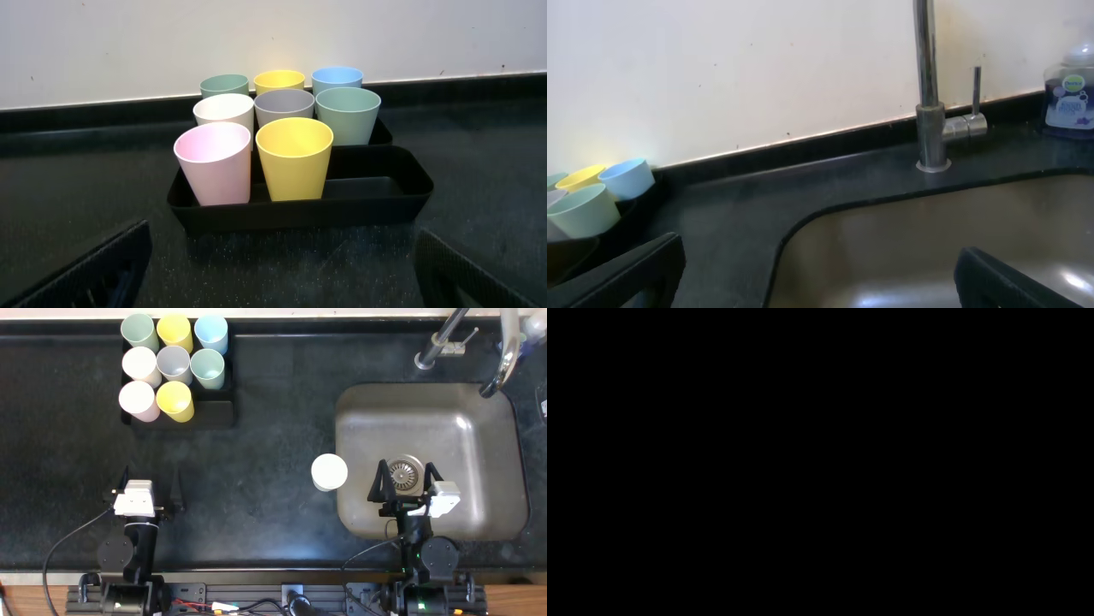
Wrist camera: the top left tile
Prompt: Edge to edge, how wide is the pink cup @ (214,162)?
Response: About 7 cm

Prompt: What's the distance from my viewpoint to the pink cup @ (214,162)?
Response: About 24 cm

